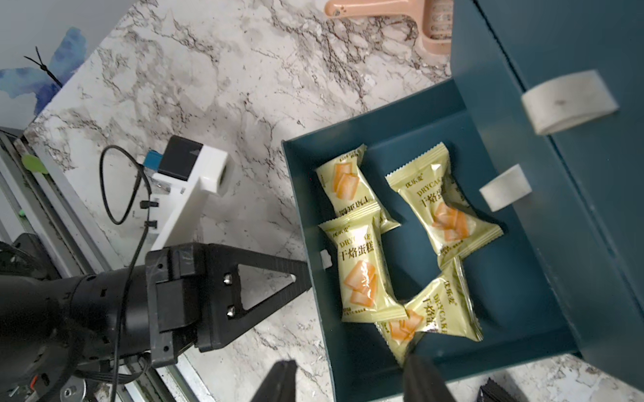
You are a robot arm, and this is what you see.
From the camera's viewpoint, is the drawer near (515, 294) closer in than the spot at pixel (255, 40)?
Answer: yes
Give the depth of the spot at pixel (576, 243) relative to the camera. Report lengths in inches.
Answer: 5.4
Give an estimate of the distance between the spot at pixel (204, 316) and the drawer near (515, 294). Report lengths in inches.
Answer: 8.9
